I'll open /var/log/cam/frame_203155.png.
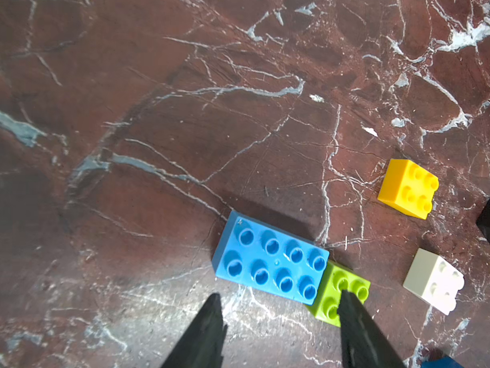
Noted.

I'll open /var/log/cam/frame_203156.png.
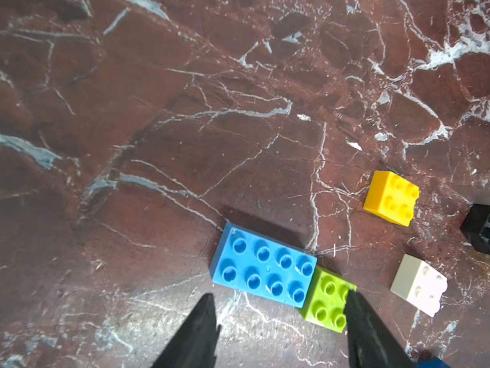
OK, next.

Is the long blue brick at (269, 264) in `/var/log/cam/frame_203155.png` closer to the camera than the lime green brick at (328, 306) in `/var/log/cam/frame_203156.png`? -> Yes.
